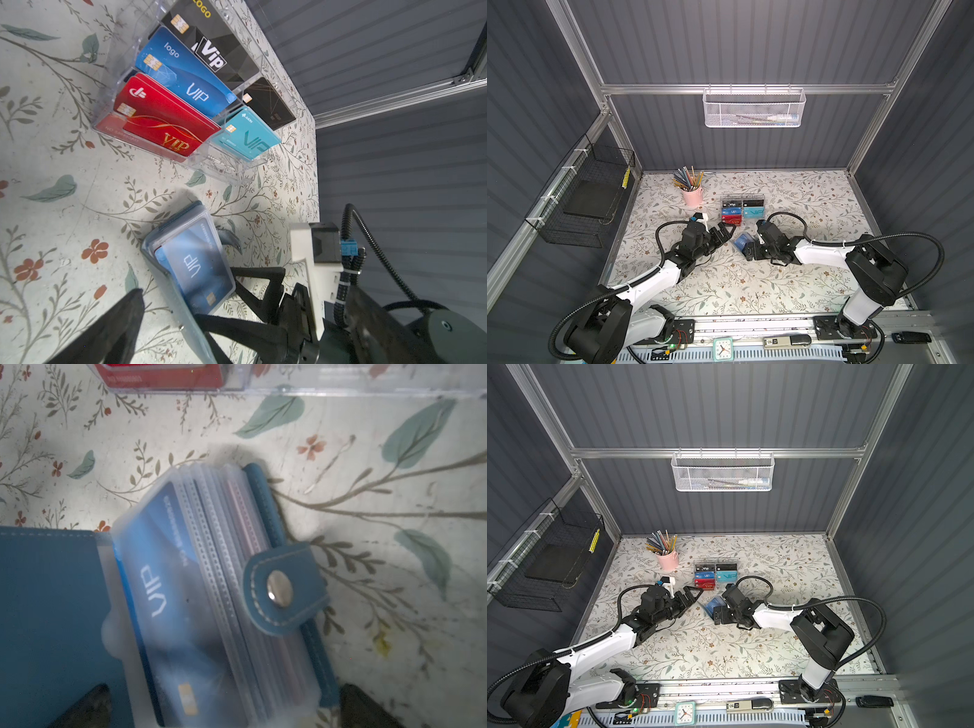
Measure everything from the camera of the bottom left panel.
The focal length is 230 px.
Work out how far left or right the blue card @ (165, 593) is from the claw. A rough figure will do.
Left by 1 inch.
